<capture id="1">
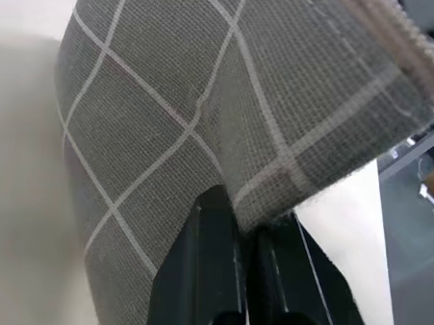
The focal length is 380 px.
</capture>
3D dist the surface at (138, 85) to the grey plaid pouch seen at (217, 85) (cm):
3.5
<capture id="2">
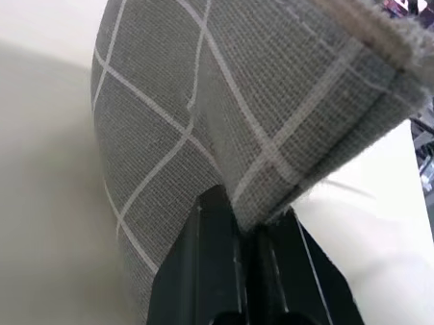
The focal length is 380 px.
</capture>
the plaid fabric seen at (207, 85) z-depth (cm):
9.1
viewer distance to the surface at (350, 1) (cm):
6.2
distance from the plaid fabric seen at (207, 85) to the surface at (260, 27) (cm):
2.2
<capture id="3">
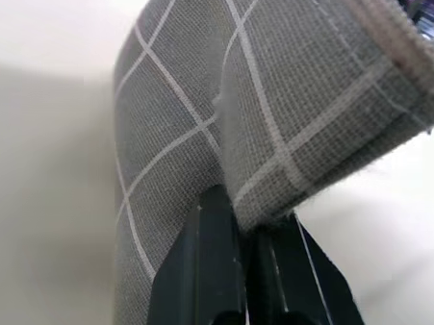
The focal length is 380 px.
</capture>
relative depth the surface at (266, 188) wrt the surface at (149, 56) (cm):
-5.8
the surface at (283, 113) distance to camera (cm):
6.8
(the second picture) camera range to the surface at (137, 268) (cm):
11.3
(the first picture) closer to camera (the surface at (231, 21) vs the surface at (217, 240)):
surface at (217, 240)
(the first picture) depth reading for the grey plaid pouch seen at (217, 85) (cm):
9.4
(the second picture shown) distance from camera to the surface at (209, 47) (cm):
9.0
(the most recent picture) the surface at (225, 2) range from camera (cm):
9.8
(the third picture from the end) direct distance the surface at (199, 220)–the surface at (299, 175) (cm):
1.9
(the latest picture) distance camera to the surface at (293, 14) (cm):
7.4
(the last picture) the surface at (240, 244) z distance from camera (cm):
7.1
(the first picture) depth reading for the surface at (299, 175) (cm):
6.6
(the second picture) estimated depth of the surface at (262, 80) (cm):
7.1
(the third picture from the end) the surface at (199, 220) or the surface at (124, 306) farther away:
surface at (124, 306)
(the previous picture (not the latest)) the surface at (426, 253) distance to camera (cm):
33.7
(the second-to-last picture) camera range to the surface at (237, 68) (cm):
7.8
